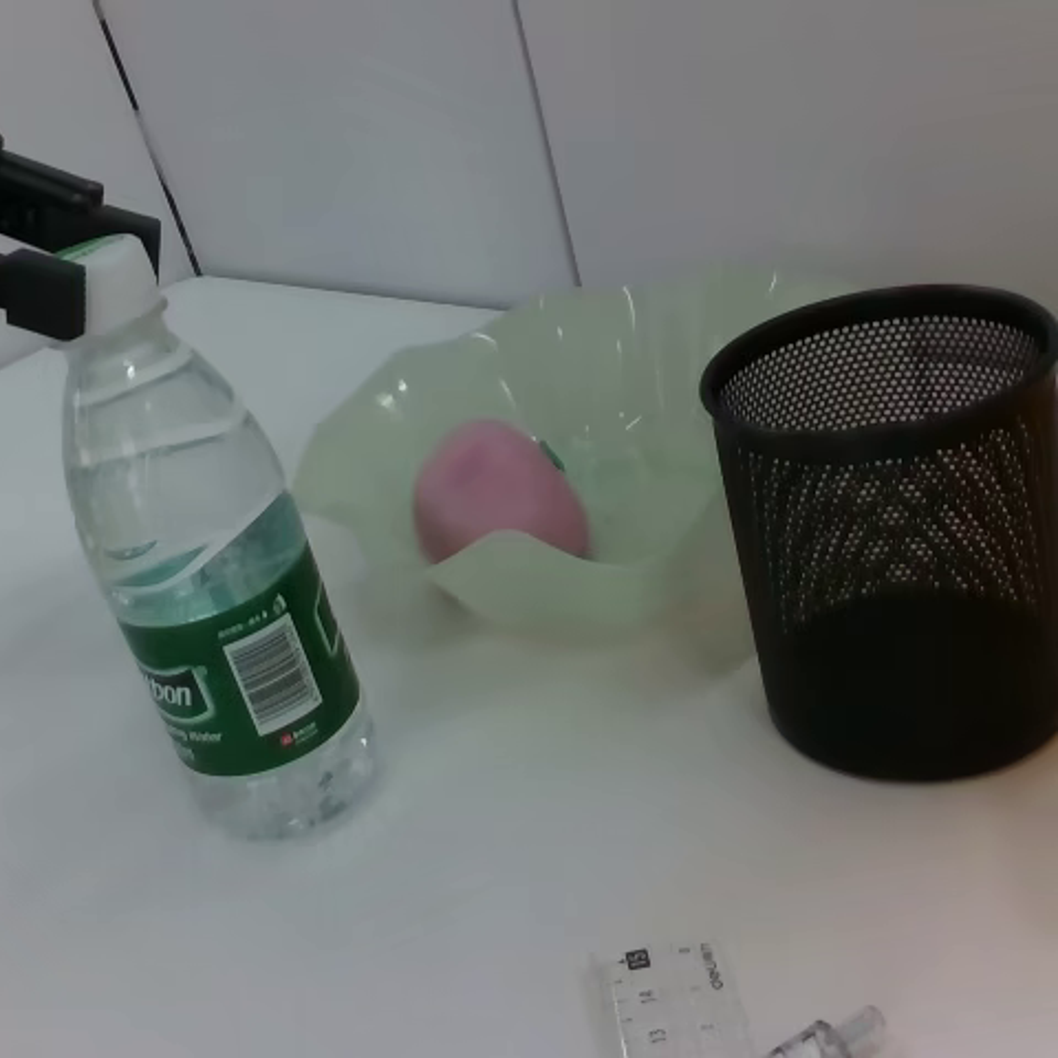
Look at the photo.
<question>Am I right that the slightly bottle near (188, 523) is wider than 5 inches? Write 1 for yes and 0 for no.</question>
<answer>0</answer>
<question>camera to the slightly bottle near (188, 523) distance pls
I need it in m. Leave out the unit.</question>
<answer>0.350</answer>
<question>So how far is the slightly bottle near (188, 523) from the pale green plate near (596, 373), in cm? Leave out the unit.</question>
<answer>25.5</answer>
